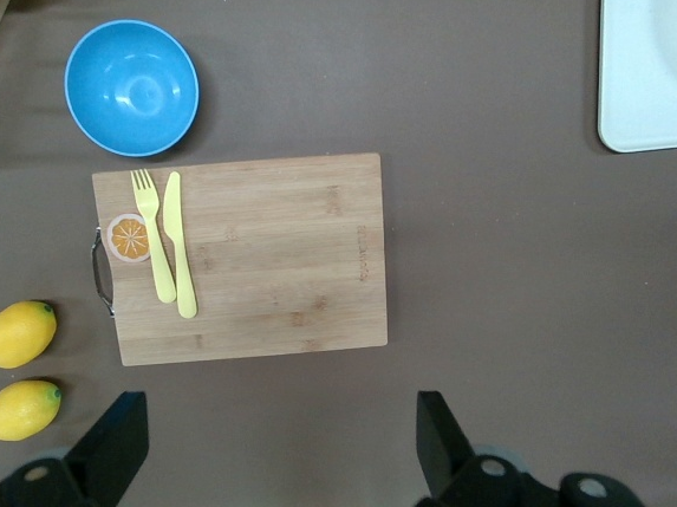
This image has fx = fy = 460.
Teleop check — nudging the hand 0.55 m forward, would it still be short of the orange located at (128, 238)?
1) Yes
2) No
2) No
Distance of the wooden cutting board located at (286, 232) from the lens?
1) 0.534 m
2) 0.248 m
1) 0.534 m
need to line up on the orange located at (128, 238), how much each way
1) left: 0.203 m and up: 0.019 m
2) right: 0.203 m and up: 0.019 m
1) left: 0.203 m and up: 0.019 m
up or down, end-effector frame, gripper line to the wooden cutting board, how far
1) up: 0.025 m
2) down: 0.025 m
1) up: 0.025 m
